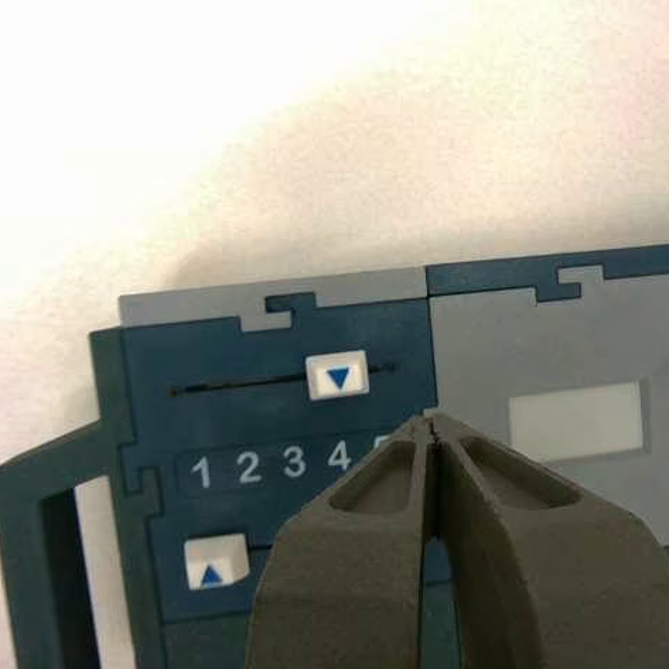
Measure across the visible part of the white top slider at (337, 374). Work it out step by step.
Real size ≈ 1.9 cm
Endpoints: (307, 379), (366, 371)
Size in pixels = sqrt((366 - 307)^2 + (379 - 371)^2) = 60 px
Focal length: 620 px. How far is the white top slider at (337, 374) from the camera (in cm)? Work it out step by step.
Depth = focal length * real size / size in pixels = 620 * 1.9 / 60 = 19.6 cm
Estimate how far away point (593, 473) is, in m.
0.22
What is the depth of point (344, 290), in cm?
20.0
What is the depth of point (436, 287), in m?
0.20
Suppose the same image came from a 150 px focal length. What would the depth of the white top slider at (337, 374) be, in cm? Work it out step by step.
Depth = focal length * real size / size in pixels = 150 * 1.9 / 60 = 4.8 cm
